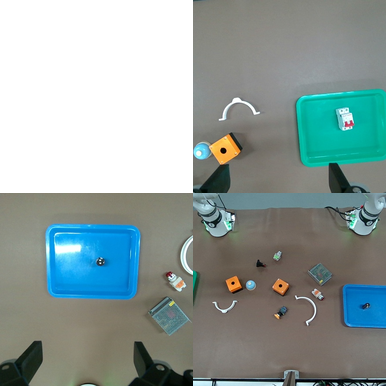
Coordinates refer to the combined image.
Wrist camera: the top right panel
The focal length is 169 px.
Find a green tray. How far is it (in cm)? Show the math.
Pixel: (341, 93)
Opposite edges: (341, 92), (347, 163)
Span in the image = √((347 - 341)² + (163 - 92)²) = 71 px
Physical span ≈ 26.0 cm
Distance = focal length × physical span / span in the image = 169 × 26.0 / 71 = 61.9 cm
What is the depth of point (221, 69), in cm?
61.8
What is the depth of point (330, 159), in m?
0.626
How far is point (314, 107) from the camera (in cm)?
62.8
